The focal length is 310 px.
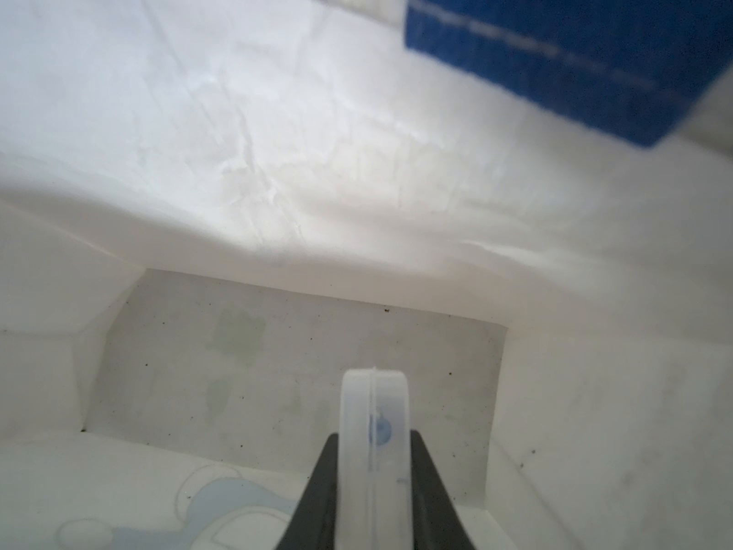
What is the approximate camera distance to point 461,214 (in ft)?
0.27

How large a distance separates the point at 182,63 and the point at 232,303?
0.20m

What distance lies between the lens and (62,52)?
72 mm

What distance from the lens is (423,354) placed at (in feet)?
0.78

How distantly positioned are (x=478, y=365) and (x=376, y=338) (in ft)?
0.26

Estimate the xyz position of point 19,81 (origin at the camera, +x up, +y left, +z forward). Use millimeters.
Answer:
(45, 87, 79)

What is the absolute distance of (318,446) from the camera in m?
0.23

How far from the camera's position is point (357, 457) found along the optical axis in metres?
0.08

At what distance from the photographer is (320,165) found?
0.09m

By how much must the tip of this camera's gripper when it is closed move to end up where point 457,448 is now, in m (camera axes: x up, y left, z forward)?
(-0.068, -0.064, 0.130)

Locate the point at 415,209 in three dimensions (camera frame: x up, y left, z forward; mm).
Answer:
(18, -14, 89)

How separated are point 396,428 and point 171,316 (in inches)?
9.17

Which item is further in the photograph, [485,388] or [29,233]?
[485,388]

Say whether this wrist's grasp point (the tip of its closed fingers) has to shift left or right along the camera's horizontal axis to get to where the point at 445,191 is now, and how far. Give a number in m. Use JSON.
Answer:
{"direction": "right", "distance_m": 0.017}

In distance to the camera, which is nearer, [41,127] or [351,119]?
[351,119]

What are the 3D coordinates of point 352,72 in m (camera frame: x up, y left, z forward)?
(0.037, 0.003, 0.060)

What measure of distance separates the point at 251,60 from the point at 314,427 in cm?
22.0

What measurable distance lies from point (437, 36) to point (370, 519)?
0.306 ft

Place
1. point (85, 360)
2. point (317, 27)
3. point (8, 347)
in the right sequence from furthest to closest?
point (85, 360)
point (8, 347)
point (317, 27)

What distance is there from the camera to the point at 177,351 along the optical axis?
0.24 m

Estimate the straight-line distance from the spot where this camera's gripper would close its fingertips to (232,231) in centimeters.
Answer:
10.7

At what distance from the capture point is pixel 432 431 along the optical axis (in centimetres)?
22.8

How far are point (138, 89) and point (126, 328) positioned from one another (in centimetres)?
23.1

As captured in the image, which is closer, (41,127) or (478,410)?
(41,127)

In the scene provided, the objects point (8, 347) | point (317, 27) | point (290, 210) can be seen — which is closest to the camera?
point (317, 27)

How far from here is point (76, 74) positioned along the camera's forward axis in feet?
0.25

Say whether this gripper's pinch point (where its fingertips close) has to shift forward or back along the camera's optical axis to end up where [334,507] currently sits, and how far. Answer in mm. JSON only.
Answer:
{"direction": "back", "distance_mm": 23}
